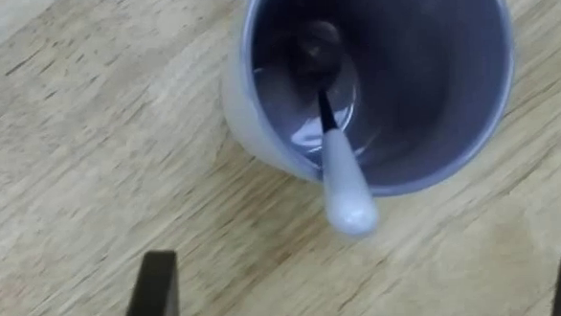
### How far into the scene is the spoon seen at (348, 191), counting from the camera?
0.18 meters

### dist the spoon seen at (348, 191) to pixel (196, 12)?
0.18 meters

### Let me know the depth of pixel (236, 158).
0.33 meters

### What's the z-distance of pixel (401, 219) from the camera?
0.35 meters

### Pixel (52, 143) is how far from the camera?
0.32 meters

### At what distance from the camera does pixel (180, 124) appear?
0.33 meters

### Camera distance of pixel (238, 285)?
0.33 meters

